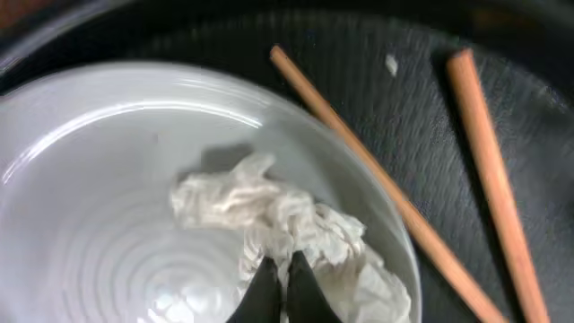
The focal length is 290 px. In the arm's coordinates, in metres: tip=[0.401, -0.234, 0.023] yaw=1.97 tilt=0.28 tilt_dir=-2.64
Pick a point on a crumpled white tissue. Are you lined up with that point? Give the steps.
Crumpled white tissue: pixel (285, 222)
Spot straight below the gripper: (287, 234)
Gap right in the image ~ -0.001 m
Gap up in the image ~ 0.011 m
Image right, in the arm's axes = (cos(yaw), sin(yaw)) = (cos(1.97), sin(1.97)) = (-0.389, 0.921)
Image up, in the arm's axes = (-sin(yaw), cos(yaw)) = (-0.921, -0.389)
Move = gap right * image right + gap up * image up = -0.001 * (-0.389, 0.921) + 0.011 * (-0.921, -0.389) = (-0.010, -0.005) m
Goal = tip + move = (0.401, -0.234) + (-0.010, -0.005) = (0.391, -0.239) m
Distance to move = sqrt((-0.010)**2 + (-0.005)**2) = 0.011 m
Lined up (within 0.02 m)? 0.011 < 0.02, so yes
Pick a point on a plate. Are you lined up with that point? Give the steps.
Plate: pixel (108, 206)
Spot straight below the gripper: (287, 234)
Gap right in the image ~ -0.071 m
Gap up in the image ~ 0.012 m
Image right, in the arm's axes = (cos(yaw), sin(yaw)) = (cos(1.97), sin(1.97)) = (-0.389, 0.921)
Image up, in the arm's axes = (-sin(yaw), cos(yaw)) = (-0.921, -0.389)
Move = gap right * image right + gap up * image up = -0.071 * (-0.389, 0.921) + 0.012 * (-0.921, -0.389) = (0.017, -0.070) m
Goal = tip + move = (0.401, -0.234) + (0.017, -0.070) = (0.418, -0.304) m
Distance to move = sqrt(0.017**2 + (-0.070)**2) = 0.072 m
Lined up (within 0.02 m)? 0.072 >= 0.02, so no
